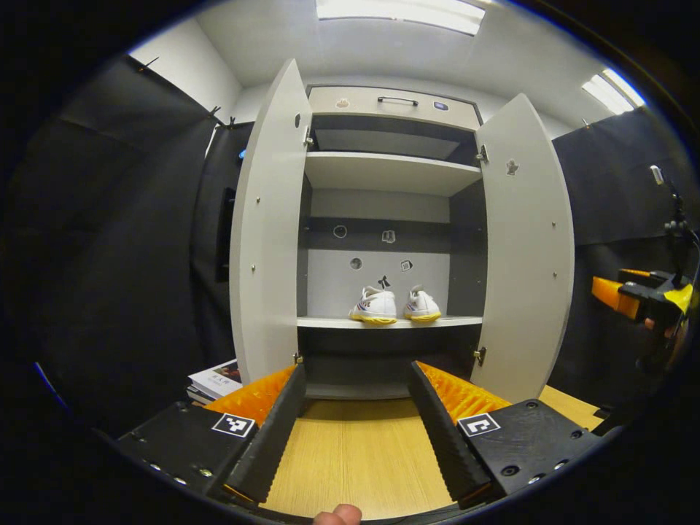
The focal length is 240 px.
> Check whether the spot at 544,184 lies at a greater depth than the spot at 329,145. True or false?
false
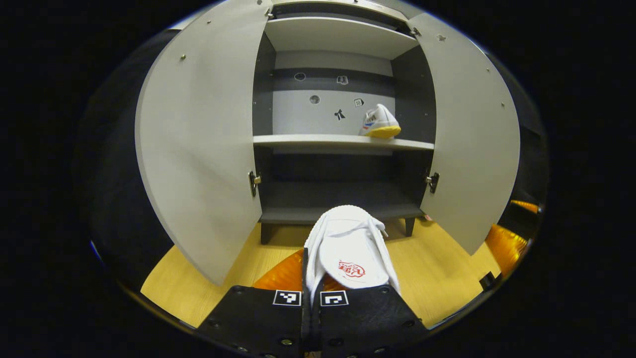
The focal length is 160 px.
> Check whether the spot at 393,250 lies at a greater depth than the spot at 309,84. True or false?
false
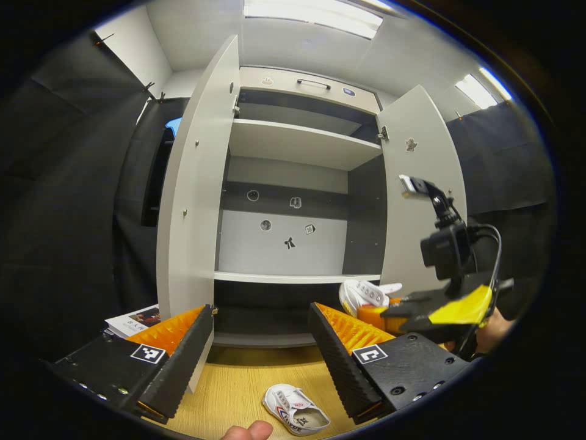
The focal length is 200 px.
> Check whether the spot at 329,253 lies at a greater depth than the spot at 181,289. True or false?
true
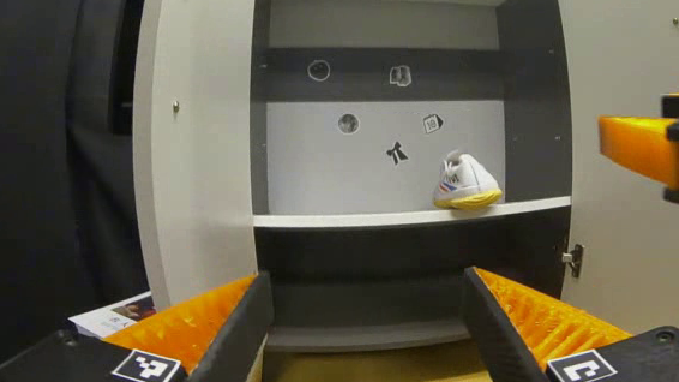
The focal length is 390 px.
> Check whether the spot at 437,272 lies at a greater depth than the spot at 217,91. True or false?
true
